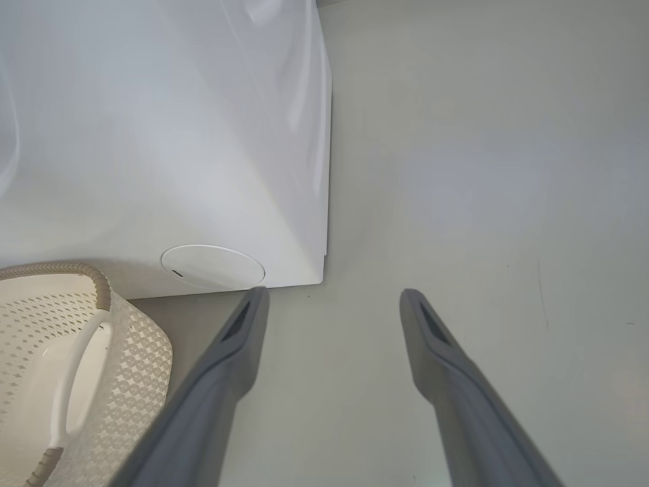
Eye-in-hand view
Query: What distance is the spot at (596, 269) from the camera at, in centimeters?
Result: Estimated at 33.5 cm.
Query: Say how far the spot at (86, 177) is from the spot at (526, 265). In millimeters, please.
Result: approx 416 mm
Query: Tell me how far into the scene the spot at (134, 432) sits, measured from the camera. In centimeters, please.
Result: Depth: 31.1 cm.
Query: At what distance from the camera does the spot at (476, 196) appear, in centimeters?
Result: The depth is 41.5 cm.
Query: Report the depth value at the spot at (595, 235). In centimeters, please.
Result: Looks like 35.3 cm.
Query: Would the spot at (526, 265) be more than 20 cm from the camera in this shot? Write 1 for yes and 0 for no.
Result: 1
